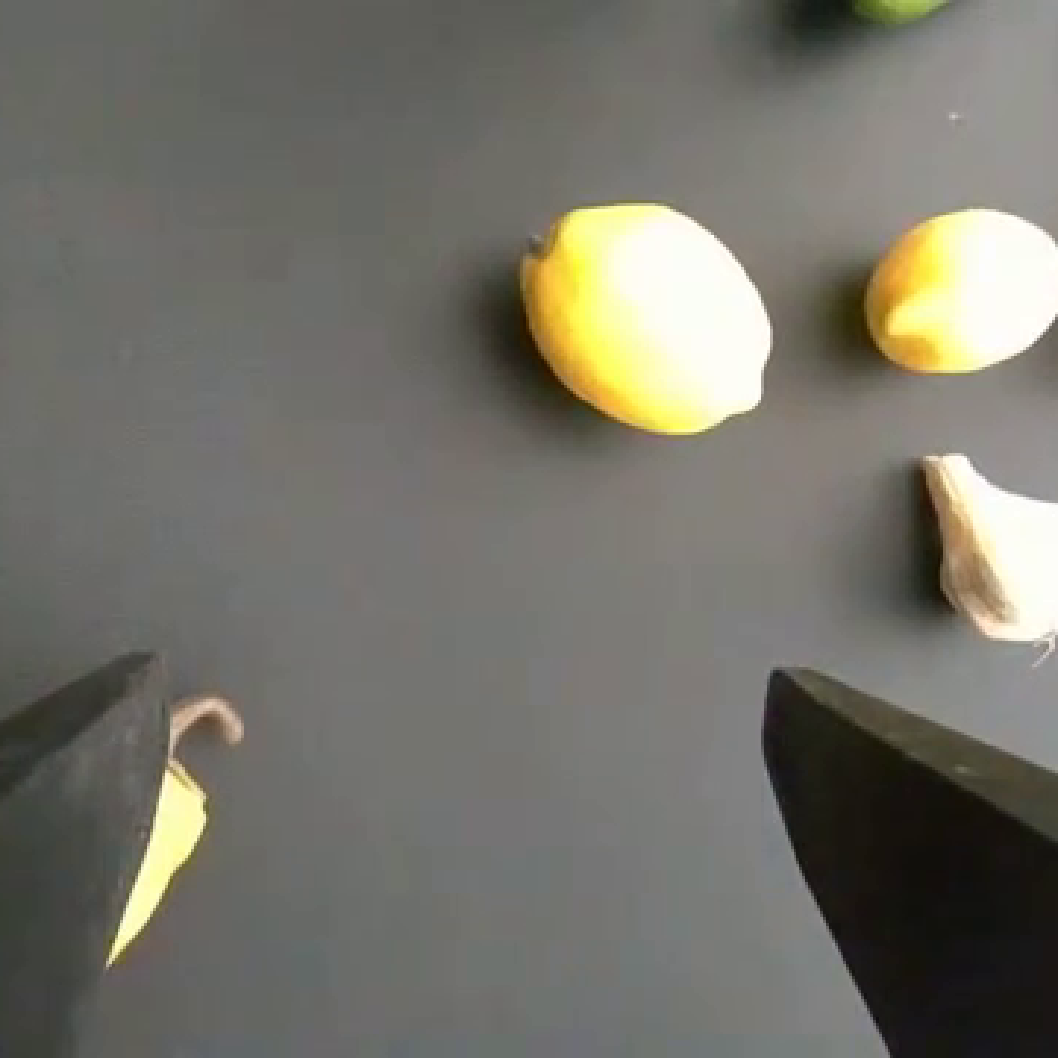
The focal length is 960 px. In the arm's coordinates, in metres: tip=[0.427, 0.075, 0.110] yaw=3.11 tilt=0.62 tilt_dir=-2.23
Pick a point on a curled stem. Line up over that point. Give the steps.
Curled stem: pixel (210, 712)
Where the gripper would land: (234, 680)
Offset right in the picture ≈ -0.007 m
Offset up in the picture ≈ -0.006 m
Picture right, in the arm's axes = (cos(yaw), sin(yaw)) = (cos(3.11), sin(3.11)) = (-1.000, 0.032)
Picture up, in the arm's axes = (-sin(yaw), cos(yaw)) = (-0.032, -1.000)
Move = offset right × picture right + offset up × picture up = -0.007 × (-1.000, 0.032) + (-0.006) × (-0.032, -1.000) = (0.007, 0.006) m
Goal = tip + move = (0.427, 0.075) + (0.007, 0.006) = (0.434, 0.081) m
Length of the move = √(0.007² + 0.006²) = 0.009 m
Lined up already (within 0.02 m)? 0.009 < 0.02, so yes
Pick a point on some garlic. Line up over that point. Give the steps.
Garlic: pixel (1021, 551)
Where the gripper would land: (234, 680)
Offset right in the picture ≈ 0.247 m
Offset up in the picture ≈ 0.041 m
Picture right, in the arm's axes = (cos(yaw), sin(yaw)) = (cos(3.11), sin(3.11)) = (-1.000, 0.032)
Picture up, in the arm's axes = (-sin(yaw), cos(yaw)) = (-0.032, -1.000)
Move = offset right × picture right + offset up × picture up = 0.247 × (-1.000, 0.032) + 0.041 × (-0.032, -1.000) = (-0.248, -0.033) m
Goal = tip + move = (0.427, 0.075) + (-0.248, -0.033) = (0.179, 0.042) m
Length of the move = √((-0.248)² + (-0.033)²) = 0.250 m
Lined up already (within 0.02 m)? 0.250 ≥ 0.02, so no
